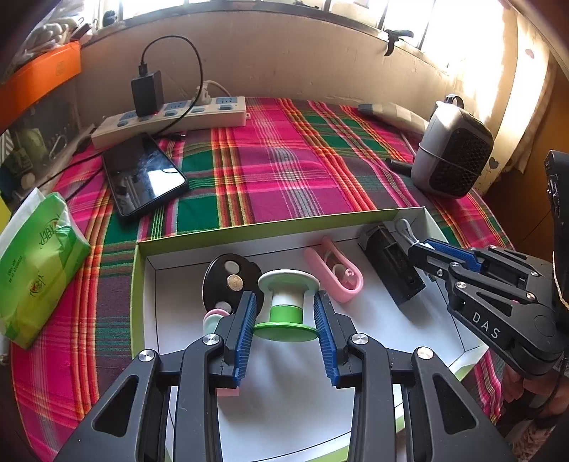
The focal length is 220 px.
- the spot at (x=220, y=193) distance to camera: 195 millimetres.
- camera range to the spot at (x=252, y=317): 104 millimetres.
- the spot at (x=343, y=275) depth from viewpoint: 149 millimetres.
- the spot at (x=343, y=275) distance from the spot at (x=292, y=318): 61 millimetres.
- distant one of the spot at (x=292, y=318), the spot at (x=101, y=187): The spot at (x=101, y=187).
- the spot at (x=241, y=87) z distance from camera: 367 millimetres.
